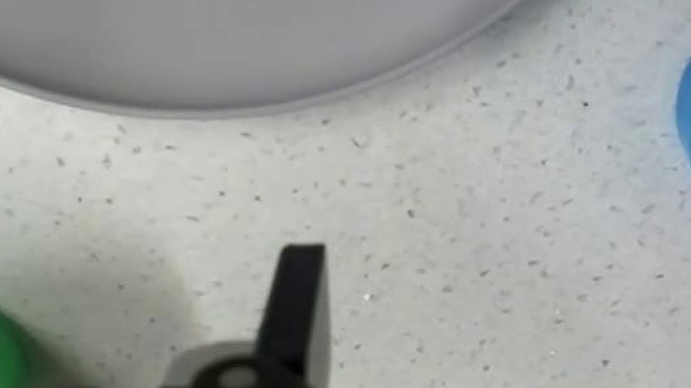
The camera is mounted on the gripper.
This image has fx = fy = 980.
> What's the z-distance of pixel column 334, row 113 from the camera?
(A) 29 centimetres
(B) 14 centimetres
(A)
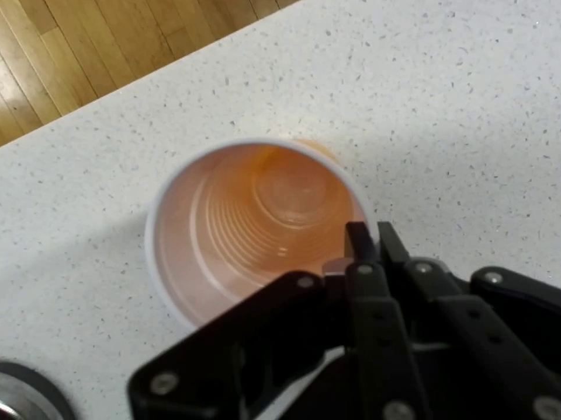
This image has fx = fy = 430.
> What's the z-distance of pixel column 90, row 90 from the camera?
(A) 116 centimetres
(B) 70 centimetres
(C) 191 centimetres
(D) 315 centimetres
(A)
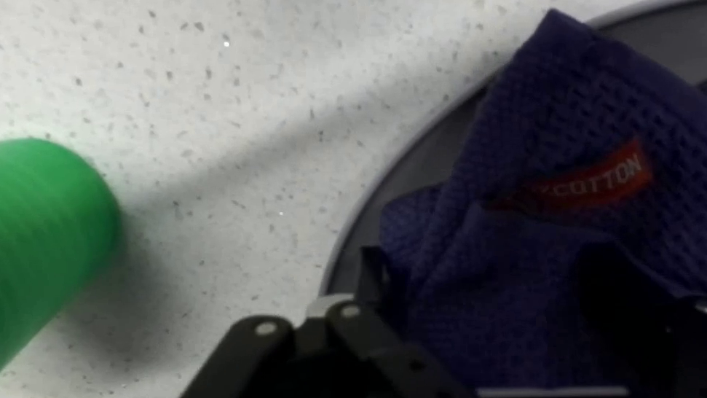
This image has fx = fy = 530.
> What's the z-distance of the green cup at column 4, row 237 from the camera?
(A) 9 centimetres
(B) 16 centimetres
(B)
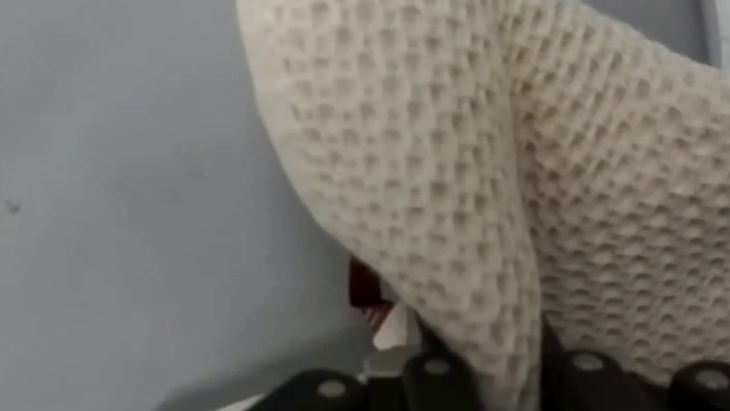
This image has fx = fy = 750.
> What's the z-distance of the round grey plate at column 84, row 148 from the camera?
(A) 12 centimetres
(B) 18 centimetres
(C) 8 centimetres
(B)
